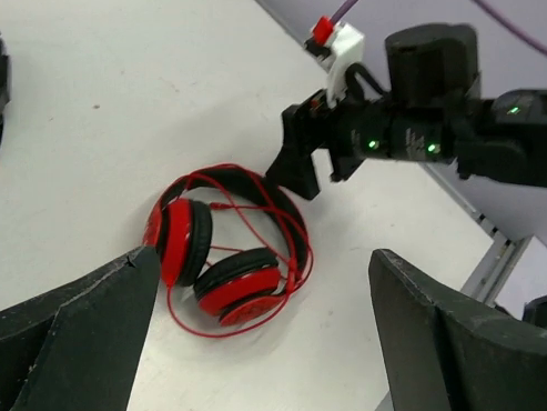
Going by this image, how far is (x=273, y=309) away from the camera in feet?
1.590

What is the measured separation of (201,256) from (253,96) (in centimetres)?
33.0

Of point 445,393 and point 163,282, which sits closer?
point 445,393

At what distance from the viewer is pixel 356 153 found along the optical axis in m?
0.437

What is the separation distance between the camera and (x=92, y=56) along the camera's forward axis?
1.902ft

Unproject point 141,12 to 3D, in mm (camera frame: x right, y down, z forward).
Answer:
(-200, -292, 661)

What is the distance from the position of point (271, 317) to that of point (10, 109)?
0.375 metres

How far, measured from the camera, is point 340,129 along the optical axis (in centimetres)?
43.2

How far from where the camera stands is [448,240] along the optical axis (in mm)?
653

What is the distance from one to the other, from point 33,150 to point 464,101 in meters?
0.436

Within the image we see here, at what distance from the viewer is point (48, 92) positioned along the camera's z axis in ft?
1.716

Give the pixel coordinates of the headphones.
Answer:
[222,254]

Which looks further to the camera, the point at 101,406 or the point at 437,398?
the point at 101,406

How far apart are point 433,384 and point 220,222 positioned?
442mm

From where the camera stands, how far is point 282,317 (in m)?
0.485

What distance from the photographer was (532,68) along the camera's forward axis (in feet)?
2.030

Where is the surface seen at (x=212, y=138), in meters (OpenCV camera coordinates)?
(-0.081, -0.089, 0.584)

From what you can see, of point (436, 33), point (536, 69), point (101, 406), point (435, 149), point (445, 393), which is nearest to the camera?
point (445, 393)
